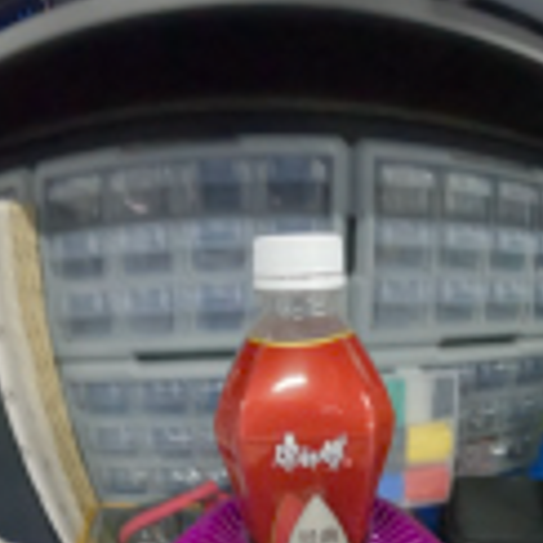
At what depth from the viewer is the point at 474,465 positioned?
0.374m

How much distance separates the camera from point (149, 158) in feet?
1.007

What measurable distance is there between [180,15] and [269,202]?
17.7 centimetres

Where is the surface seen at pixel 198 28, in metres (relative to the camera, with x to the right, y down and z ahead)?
(-0.047, -0.150, 0.198)

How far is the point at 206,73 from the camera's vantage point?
0.297 m

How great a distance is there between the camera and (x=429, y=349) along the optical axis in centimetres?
35.0

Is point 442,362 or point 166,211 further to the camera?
point 442,362

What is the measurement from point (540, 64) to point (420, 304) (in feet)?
0.795

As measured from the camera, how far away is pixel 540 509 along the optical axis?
0.240 metres

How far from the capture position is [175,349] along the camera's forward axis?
0.337 m

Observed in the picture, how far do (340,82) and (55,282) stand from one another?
31.4 cm

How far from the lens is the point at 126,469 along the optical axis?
0.354 metres

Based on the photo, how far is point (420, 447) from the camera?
1.000 ft

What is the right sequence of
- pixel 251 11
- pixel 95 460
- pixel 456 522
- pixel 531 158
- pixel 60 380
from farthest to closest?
1. pixel 531 158
2. pixel 95 460
3. pixel 60 380
4. pixel 456 522
5. pixel 251 11

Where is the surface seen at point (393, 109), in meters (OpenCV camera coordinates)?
(0.137, -0.196, 0.413)

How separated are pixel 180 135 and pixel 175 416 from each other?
329mm

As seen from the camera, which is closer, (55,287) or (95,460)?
(55,287)
